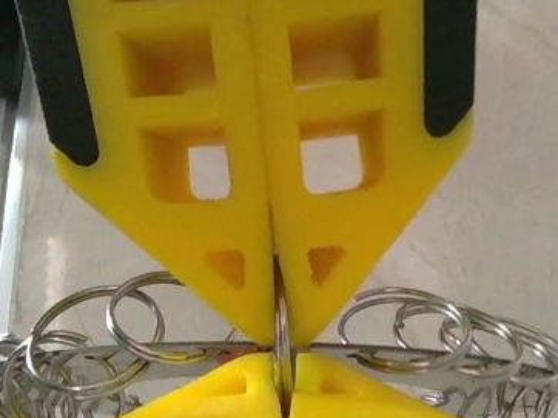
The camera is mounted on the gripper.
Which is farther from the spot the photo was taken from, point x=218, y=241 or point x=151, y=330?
point x=151, y=330
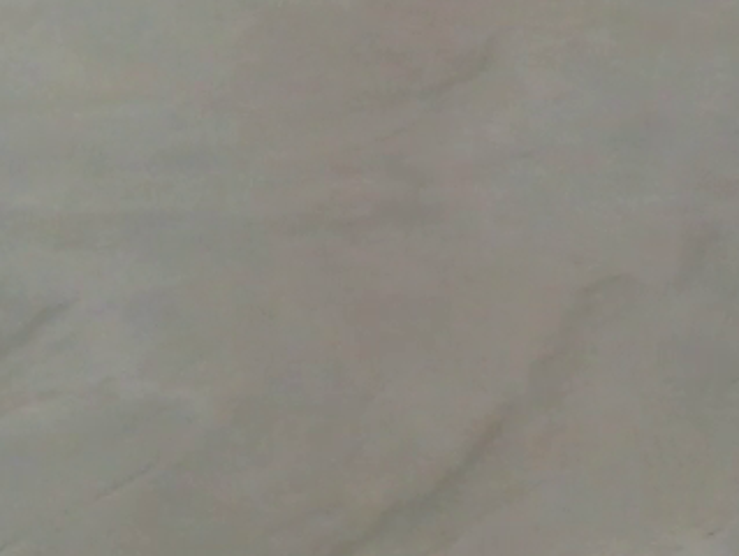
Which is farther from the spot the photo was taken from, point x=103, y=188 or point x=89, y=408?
point x=103, y=188
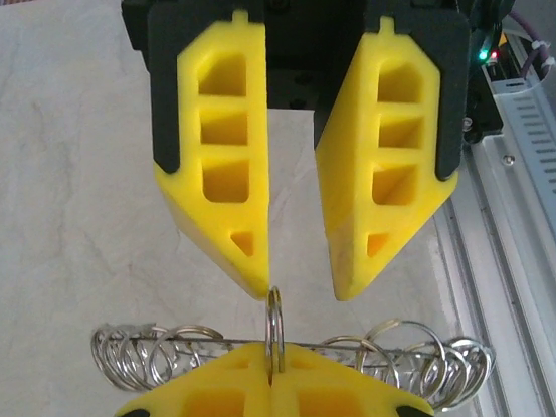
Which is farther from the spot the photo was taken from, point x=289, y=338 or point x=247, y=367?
point x=289, y=338
